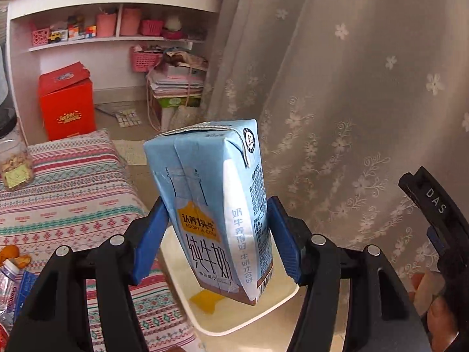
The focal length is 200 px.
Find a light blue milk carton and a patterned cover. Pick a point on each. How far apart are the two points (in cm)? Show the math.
Light blue milk carton: pixel (209, 196), depth ≈ 8.6 cm
Patterned cover: pixel (69, 196), depth ≈ 32.2 cm
Difference in the image plane ≈ 31.0 cm
Depth difference = 32.2 − 8.6 = 23.6 cm
Distance = √(difference in the image plane² + depth difference²) = √(31.0² + 23.6²) = 39.0 cm
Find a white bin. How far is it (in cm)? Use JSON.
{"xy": [254, 317], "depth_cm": 25.2}
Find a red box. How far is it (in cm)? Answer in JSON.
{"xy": [68, 105], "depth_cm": 66.4}
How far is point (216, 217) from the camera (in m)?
0.087
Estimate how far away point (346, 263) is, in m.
0.061
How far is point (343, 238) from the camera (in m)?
0.354
